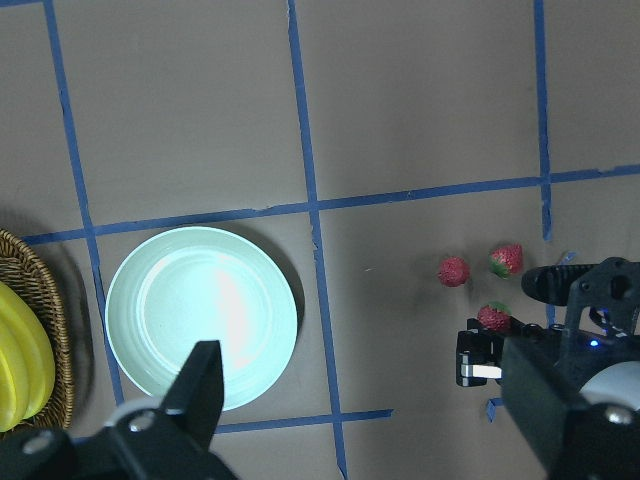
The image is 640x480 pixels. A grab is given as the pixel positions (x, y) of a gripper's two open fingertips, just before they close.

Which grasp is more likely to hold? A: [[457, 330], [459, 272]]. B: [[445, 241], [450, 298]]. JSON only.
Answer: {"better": "B", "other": "finger_hits_object"}

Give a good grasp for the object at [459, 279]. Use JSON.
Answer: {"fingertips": [[433, 289], [468, 251]]}

